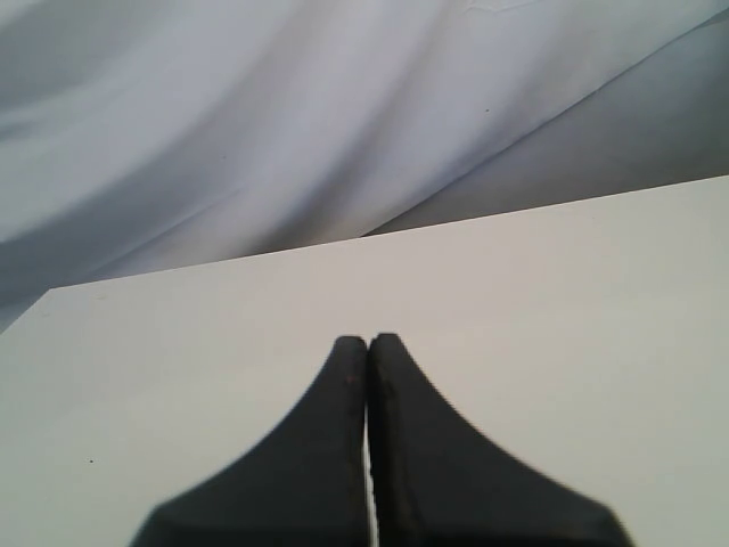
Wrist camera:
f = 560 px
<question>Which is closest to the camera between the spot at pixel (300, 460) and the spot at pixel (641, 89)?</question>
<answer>The spot at pixel (300, 460) is closer to the camera.</answer>
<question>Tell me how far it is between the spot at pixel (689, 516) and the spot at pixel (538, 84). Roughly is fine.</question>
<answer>The distance is about 730 millimetres.</answer>
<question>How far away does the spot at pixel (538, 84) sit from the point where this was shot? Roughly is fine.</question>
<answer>The spot at pixel (538, 84) sits about 902 millimetres away.</answer>
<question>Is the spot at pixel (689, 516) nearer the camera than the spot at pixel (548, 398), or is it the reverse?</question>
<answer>The spot at pixel (689, 516) is the nearer one.</answer>
